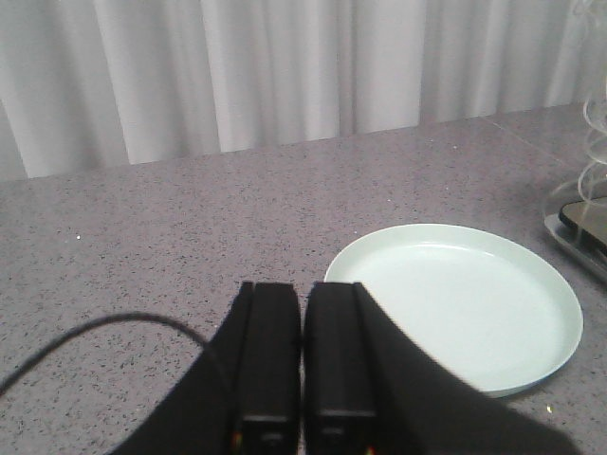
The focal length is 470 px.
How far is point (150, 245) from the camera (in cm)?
46.5
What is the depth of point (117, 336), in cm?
35.9
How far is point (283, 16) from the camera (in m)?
0.627
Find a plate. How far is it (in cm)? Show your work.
Position in the image: (487, 308)
Edge pixels: (380, 230), (563, 364)
Apparent size = √((563 − 380)² + (364 − 230)²) = 227 px
True size ≈ 18.0 cm
Depth = focal length × true size ÷ apparent size = 470 × 18.0 ÷ 227 = 37.3 cm
